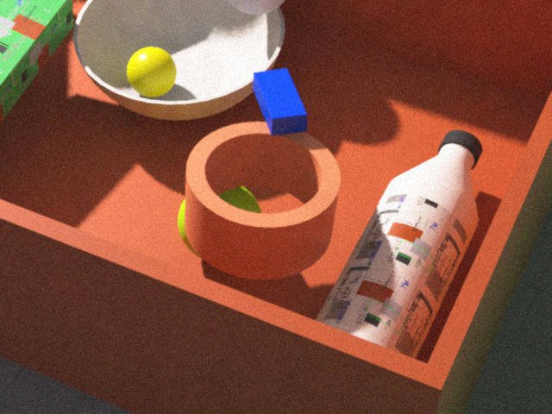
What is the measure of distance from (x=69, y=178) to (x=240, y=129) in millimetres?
179

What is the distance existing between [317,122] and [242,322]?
0.340 meters

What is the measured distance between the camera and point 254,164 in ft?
2.607

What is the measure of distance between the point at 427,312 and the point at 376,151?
19.3 cm

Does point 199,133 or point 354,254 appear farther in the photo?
point 199,133

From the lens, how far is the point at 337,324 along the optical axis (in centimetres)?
72.4

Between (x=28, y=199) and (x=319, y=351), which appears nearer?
(x=319, y=351)

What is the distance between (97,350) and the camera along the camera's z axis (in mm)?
719

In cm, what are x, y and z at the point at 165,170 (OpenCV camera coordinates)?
(-8.5, -2.8, 89.5)

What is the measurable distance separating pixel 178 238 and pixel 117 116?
0.446 ft

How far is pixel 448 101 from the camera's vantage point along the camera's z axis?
940mm

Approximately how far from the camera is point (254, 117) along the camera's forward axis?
3.051 ft

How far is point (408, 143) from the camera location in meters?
0.910

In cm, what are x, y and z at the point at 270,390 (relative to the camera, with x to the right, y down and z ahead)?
(-0.3, 10.4, 65.7)

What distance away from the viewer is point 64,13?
897mm

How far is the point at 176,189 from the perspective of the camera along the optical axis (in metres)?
0.883

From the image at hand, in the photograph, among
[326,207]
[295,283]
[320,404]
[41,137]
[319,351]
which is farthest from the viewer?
[41,137]
